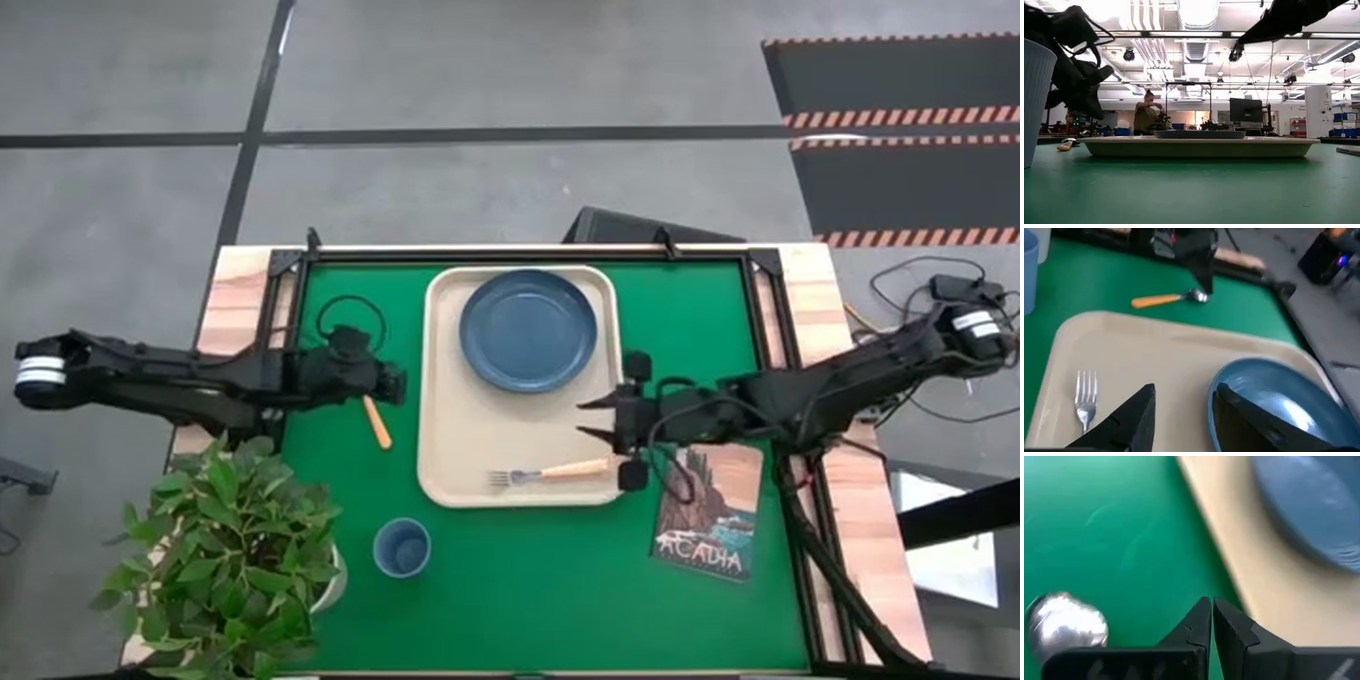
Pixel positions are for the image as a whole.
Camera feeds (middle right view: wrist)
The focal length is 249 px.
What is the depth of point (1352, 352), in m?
2.31
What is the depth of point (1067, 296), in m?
0.41
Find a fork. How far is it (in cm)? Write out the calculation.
Pixel: (1084, 397)
Edges: (1074, 400), (1095, 402)
Apparent size = √((1095 − 1074)² + (402 − 400)²) = 21 px
Actual size ≈ 2.5 cm
Depth = focal length × actual size / apparent size = 249 × 2.5 / 21 = 29.6 cm
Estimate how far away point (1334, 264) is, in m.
2.98
